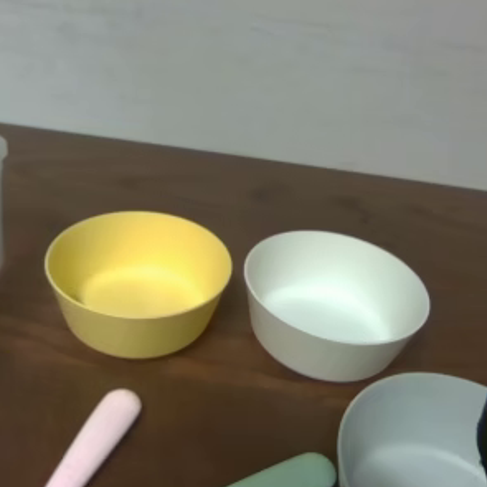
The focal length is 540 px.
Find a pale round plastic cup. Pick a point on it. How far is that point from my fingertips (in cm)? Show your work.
Where the fingertips would meet: at (215, 422), depth ≈ 9.5 cm
Pale round plastic cup: at (337, 296), depth ≈ 38.3 cm
Forward = object depth - fingertip depth = 38.3 - 9.5 = 28.8 cm
Right of the fingertips ≈ 8.7 cm
Down from the fingertips ≈ 1.6 cm
Distance = sqrt(forward^2 + right^2 + down^2) = sqrt(28.8^2 + 8.7^2 + 1.6^2) = 30.1 cm
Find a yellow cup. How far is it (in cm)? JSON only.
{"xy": [139, 266], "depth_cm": 38.8}
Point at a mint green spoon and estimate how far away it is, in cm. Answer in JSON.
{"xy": [299, 477], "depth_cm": 26.6}
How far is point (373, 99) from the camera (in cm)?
52.5
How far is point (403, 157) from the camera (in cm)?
55.1
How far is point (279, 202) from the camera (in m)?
0.512
